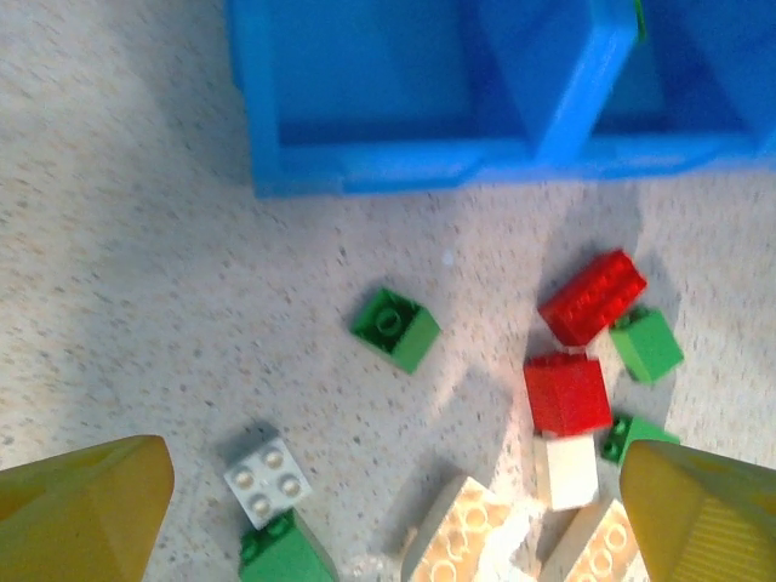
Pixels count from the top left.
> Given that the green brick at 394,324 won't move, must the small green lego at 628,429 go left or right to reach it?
Left.
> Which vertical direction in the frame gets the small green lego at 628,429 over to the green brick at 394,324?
Up.
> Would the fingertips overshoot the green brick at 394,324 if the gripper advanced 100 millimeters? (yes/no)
No.
